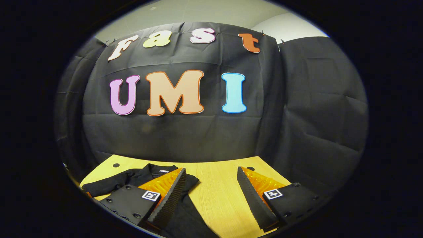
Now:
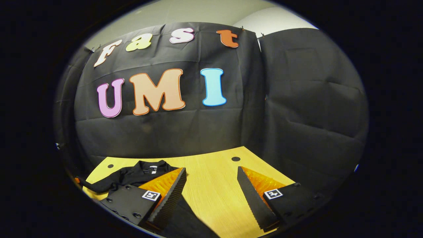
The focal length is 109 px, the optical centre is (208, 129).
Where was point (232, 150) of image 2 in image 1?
[247, 159]
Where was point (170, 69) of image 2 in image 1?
[190, 70]
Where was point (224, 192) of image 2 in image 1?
[237, 205]
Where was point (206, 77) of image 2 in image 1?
[227, 82]
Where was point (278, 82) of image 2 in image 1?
[298, 92]
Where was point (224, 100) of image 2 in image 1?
[244, 108]
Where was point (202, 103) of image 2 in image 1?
[221, 109]
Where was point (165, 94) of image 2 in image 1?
[183, 96]
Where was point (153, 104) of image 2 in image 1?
[170, 106]
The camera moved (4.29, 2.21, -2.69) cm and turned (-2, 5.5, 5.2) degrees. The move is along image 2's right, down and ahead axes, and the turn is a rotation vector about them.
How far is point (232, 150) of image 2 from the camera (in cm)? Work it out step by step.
In image 1: (247, 159)
Lens distortion: too large to triangulate
Depth by eye ≈ 68.4 cm
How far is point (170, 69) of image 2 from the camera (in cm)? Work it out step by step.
In image 1: (190, 70)
Lens distortion: too large to triangulate
Depth by eye ≈ 56.0 cm
